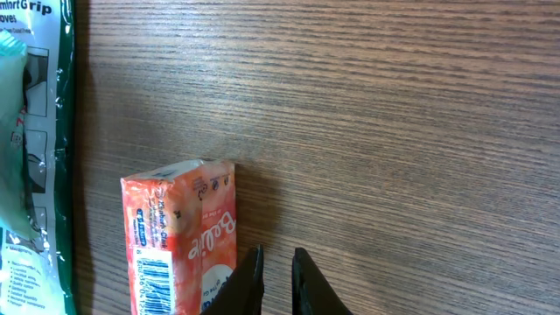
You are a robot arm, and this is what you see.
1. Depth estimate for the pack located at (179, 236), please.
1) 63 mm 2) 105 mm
2)
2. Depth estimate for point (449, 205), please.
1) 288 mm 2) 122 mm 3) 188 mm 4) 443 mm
2)
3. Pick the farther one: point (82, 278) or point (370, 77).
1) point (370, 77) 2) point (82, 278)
2)
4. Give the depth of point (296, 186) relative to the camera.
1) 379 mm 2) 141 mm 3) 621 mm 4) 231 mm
2)
